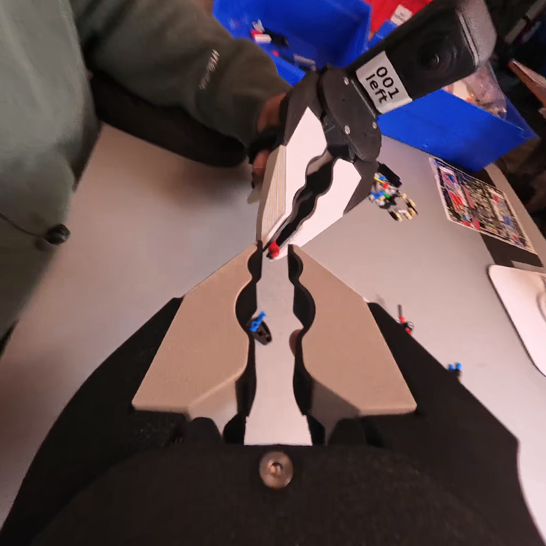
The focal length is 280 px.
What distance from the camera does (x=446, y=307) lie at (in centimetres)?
34.7

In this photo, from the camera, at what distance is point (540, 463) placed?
279 mm

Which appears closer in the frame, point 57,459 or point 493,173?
point 57,459

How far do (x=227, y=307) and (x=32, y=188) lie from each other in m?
0.198

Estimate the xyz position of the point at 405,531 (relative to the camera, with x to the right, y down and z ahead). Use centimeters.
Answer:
(2.0, 3.9, 4.3)

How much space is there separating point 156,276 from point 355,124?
19.8 centimetres

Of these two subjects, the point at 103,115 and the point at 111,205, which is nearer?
the point at 111,205

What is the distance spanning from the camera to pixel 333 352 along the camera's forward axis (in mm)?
76

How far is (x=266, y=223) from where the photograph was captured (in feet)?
0.525

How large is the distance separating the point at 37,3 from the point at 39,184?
114mm

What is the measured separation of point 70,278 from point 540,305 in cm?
58.1

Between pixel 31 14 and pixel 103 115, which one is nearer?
pixel 31 14

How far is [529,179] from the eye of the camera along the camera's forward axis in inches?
67.37

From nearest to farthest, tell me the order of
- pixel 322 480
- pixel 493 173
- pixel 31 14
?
pixel 322 480, pixel 31 14, pixel 493 173

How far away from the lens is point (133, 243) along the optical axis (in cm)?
24.7

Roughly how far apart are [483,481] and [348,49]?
68.6cm

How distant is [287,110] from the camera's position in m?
0.173

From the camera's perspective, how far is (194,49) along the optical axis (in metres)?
0.273

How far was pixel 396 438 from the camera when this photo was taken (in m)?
0.057

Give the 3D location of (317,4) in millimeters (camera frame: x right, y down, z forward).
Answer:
(87, -527, 548)

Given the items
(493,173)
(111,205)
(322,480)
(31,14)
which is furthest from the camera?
(493,173)

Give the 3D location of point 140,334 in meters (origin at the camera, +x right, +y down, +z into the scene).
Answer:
(-0.038, 0.018, 0.082)

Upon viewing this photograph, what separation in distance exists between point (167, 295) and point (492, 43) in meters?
0.270
